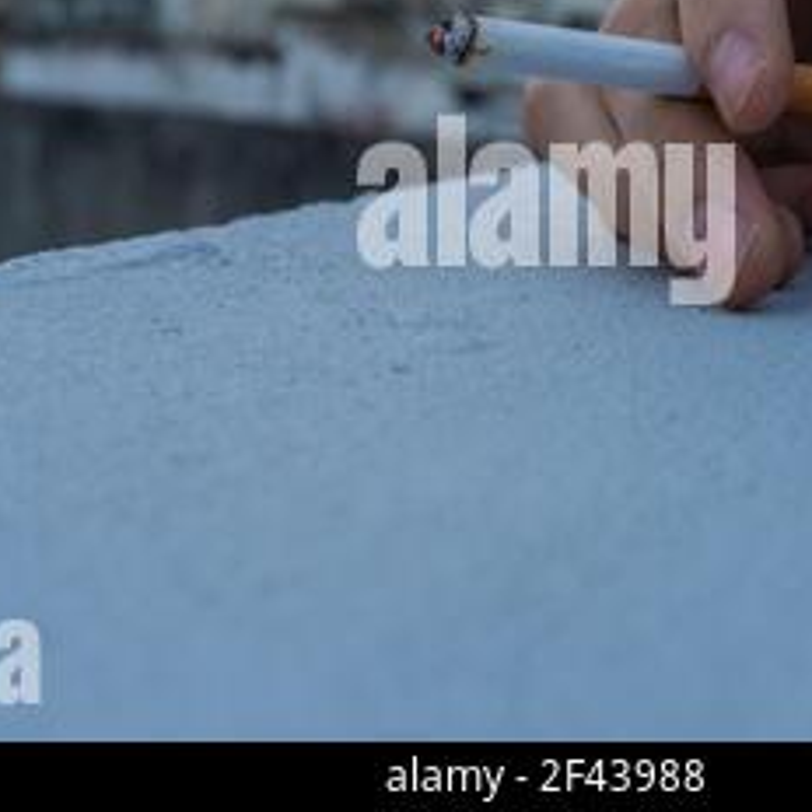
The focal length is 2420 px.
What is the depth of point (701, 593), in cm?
32.0
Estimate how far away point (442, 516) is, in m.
0.336
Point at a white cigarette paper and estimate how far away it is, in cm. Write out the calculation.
Pixel: (565, 54)
Edges: (432, 33), (698, 75)
Apparent size = √((698 - 432)² + (75 - 33)²) = 269 px
Real size ≈ 4.7 cm
Distance = focal length · real size / apparent size = 2420 · 4.7 / 269 = 42.3 cm
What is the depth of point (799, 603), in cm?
31.8
